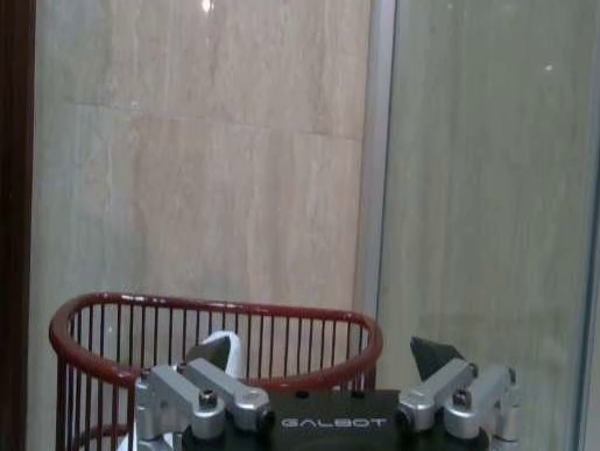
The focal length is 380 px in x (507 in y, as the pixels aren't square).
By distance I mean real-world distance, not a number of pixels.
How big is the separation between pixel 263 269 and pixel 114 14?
1.193 ft

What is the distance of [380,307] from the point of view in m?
0.60

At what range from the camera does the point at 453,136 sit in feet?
1.49

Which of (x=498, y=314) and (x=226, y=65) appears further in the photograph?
(x=226, y=65)

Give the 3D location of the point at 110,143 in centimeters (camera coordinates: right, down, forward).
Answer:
(-28.3, -9.2, 56.2)

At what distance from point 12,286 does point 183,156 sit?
0.901ft

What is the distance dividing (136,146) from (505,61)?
1.617 feet

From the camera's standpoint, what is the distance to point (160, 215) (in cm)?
58.0

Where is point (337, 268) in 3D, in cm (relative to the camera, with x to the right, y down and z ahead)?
(6.3, 5.4, 63.8)

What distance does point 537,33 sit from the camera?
0.34m

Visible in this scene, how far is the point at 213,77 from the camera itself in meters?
0.58

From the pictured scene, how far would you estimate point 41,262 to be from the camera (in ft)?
1.81

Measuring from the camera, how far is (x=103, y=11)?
0.55 metres

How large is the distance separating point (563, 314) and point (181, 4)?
566mm

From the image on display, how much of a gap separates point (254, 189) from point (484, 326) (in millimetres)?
362

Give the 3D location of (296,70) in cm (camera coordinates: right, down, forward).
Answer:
(-0.6, -18.8, 61.0)

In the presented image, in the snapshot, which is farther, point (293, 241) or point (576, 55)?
point (293, 241)

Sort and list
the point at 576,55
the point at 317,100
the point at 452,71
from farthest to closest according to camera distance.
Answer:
the point at 317,100, the point at 452,71, the point at 576,55

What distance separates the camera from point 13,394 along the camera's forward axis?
21.31 inches

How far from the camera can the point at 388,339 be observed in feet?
1.90

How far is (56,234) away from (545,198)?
2.021ft

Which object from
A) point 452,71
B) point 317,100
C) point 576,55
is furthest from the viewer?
point 317,100

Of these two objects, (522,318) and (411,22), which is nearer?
(522,318)
